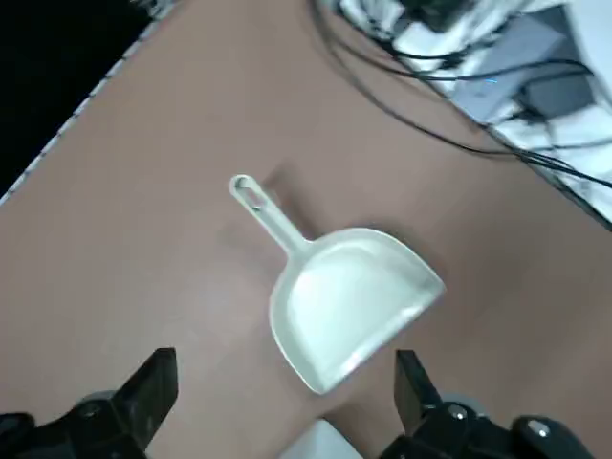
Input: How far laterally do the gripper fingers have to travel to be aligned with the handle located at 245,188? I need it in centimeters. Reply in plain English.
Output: Taken left-right from the claw, the handle located at 245,188 is located 8.5 centimeters to the left.
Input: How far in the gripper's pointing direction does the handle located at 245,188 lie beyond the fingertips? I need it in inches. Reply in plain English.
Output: The remaining forward travel before the fingers are even with the handle located at 245,188 is 14.7 inches.
